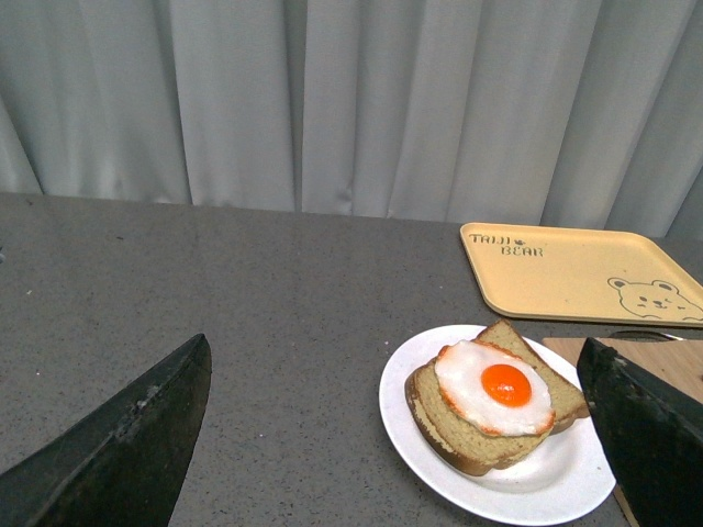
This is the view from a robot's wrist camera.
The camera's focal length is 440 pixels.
Input: how far left or right do the fingers have to go to be in line with the plate at (565, 478)
Tell me briefly.
Output: About 15.9 cm to the right, I think.
Input: Homework: in the wrist camera image, how far above or below the gripper axis is the plate at (565, 478)? Tell me briefly.
Output: Shift 24.7 cm down to line up.
